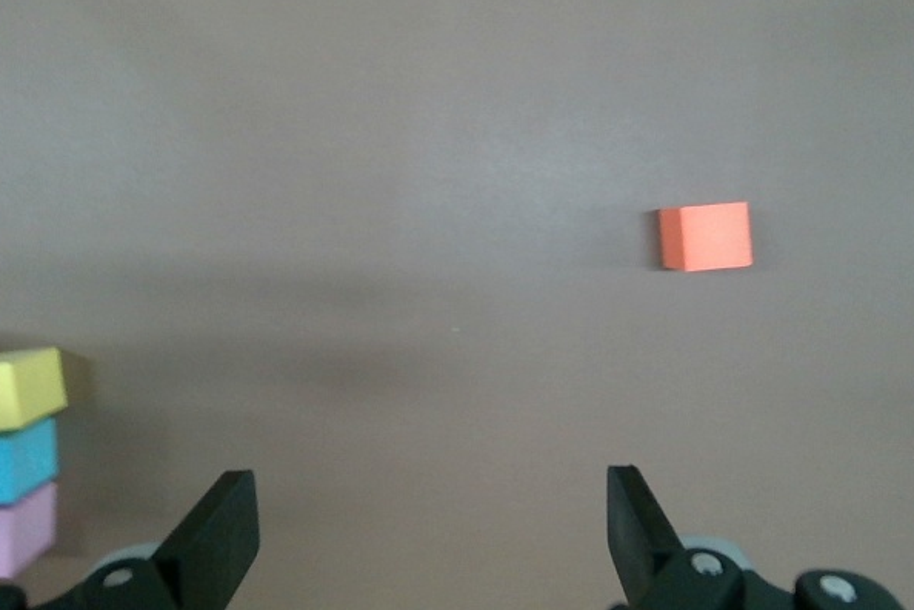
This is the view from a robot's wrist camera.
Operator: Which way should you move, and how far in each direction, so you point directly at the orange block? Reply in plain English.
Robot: To point right at the orange block, I need to shift 225 millimetres to the right and 31 millimetres up.
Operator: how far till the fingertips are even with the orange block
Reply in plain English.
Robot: Looking down the gripper's axis, the fingertips are behind the orange block by 381 millimetres.
